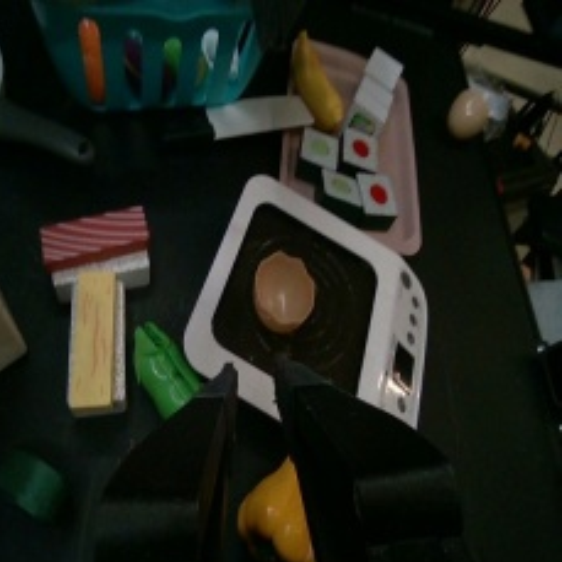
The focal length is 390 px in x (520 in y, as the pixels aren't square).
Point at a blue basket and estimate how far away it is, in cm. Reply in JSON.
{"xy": [155, 57], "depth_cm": 32.0}
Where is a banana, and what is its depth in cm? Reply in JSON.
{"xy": [312, 82], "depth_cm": 40.4}
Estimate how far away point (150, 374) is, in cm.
26.2
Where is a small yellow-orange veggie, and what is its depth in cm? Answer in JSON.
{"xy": [273, 519], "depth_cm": 22.0}
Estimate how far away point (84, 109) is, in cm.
36.0
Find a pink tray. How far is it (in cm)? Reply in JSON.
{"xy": [406, 200], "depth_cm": 40.0}
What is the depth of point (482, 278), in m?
0.389
